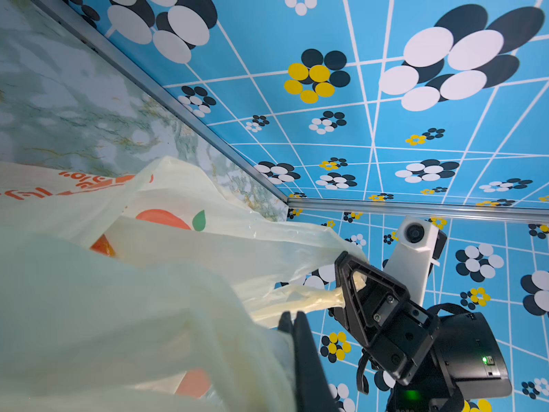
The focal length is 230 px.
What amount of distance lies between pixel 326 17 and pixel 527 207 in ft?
2.499

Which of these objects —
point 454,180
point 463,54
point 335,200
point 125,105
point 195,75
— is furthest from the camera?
point 335,200

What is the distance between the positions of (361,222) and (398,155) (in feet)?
1.182

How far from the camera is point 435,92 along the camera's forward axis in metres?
0.330

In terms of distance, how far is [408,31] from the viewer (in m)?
0.258

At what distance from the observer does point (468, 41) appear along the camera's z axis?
0.251 m

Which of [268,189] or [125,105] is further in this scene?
[268,189]

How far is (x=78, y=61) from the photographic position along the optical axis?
320 millimetres

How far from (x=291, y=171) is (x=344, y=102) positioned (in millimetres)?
327

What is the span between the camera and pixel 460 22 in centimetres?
23.4

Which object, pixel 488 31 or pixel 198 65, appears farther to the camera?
pixel 198 65

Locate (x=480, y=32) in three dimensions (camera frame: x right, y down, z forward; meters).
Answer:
(0.240, -0.189, 0.239)

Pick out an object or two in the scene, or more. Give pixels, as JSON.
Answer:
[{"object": "bag", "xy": [91, 303]}]

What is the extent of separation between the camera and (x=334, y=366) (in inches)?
29.71

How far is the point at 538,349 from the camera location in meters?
0.549

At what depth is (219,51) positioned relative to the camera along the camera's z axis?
34.9 cm

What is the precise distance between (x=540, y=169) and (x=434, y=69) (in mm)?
392

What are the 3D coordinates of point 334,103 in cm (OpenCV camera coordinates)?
(10.9, -17.2, 39.9)
